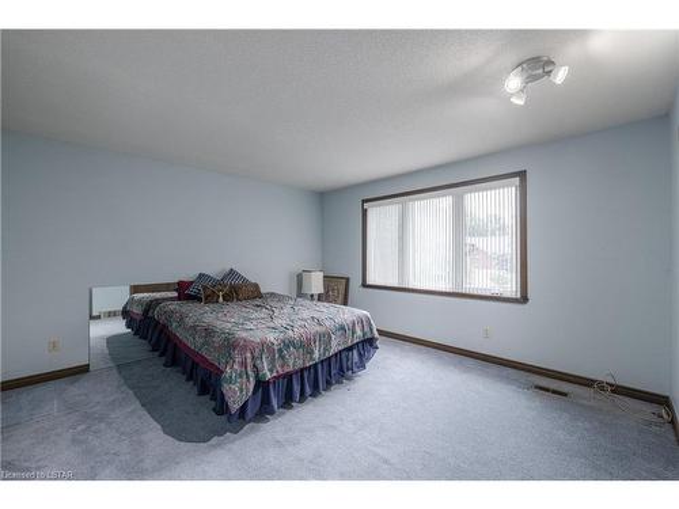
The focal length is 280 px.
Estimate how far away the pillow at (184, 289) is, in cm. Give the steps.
Opposite edges: (184, 280), (184, 299)
True size ≈ 25.5 cm
Size in the image = 299 - 280 = 19 px
Depth = focal length * true size / size in the image = 280 * 25.5 / 19 = 375.8 cm
